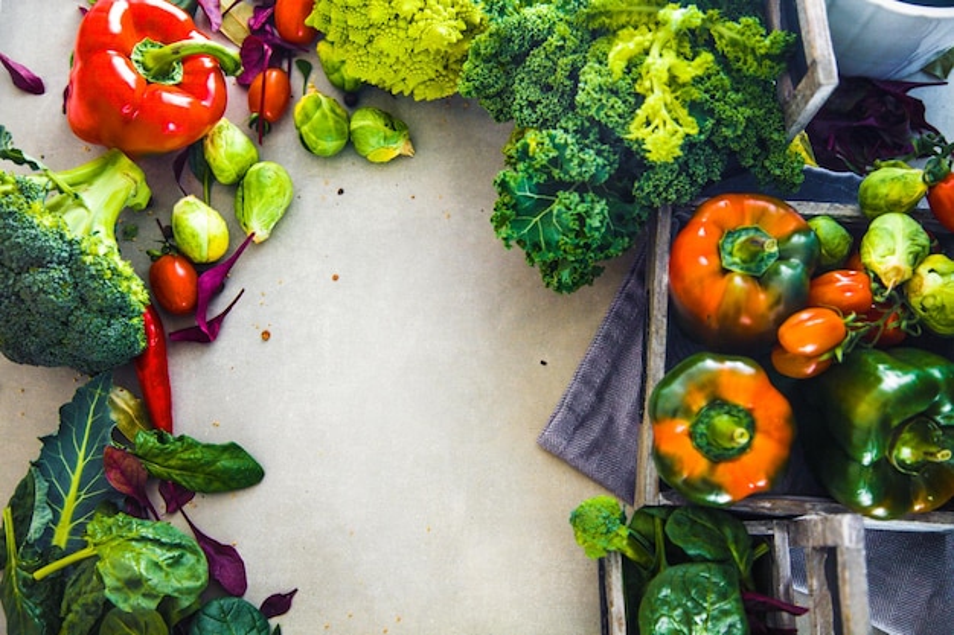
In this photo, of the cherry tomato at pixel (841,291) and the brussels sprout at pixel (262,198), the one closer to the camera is the cherry tomato.
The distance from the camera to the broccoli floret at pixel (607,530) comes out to 74 cm.
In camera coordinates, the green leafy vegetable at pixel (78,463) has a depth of 81 cm.
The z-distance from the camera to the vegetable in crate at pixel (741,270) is 73 cm.
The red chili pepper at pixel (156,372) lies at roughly 83 cm from the camera.
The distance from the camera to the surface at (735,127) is 75 cm.
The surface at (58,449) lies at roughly 81 cm from the camera.
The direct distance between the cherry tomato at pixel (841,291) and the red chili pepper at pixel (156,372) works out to 40 cm.
